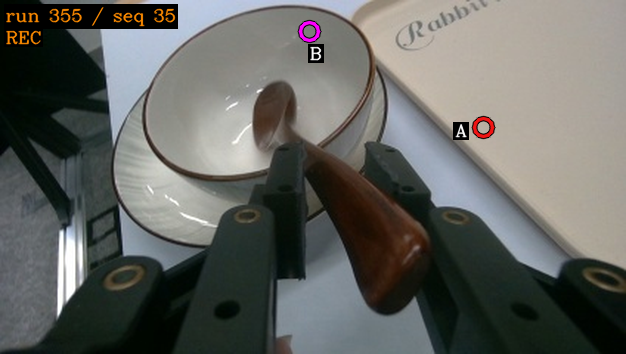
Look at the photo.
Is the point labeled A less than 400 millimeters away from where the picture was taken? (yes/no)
yes

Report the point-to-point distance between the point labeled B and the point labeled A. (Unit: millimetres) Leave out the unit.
121

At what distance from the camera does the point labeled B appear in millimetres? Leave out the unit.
183

